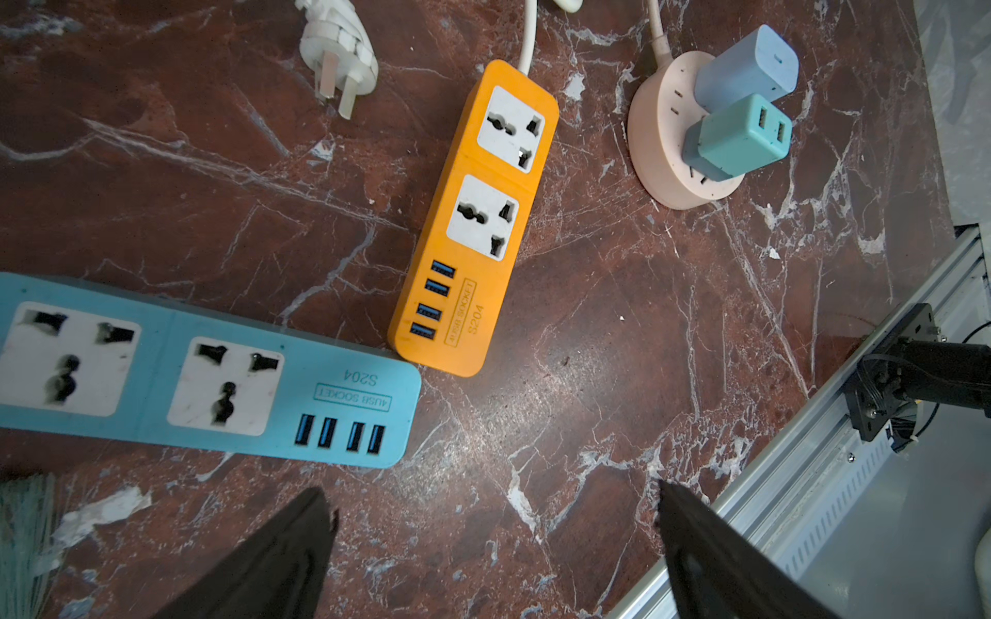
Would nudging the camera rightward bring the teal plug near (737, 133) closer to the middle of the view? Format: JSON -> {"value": "yes"}
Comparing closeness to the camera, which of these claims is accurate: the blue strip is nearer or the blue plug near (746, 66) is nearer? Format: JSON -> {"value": "the blue strip is nearer"}
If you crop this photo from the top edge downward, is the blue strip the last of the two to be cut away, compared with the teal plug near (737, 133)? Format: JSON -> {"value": "yes"}
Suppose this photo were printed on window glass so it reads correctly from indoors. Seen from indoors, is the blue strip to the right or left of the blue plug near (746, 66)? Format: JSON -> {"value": "left"}
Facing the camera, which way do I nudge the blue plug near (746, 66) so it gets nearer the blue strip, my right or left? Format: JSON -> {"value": "right"}
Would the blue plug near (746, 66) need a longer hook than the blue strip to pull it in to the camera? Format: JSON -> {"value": "yes"}
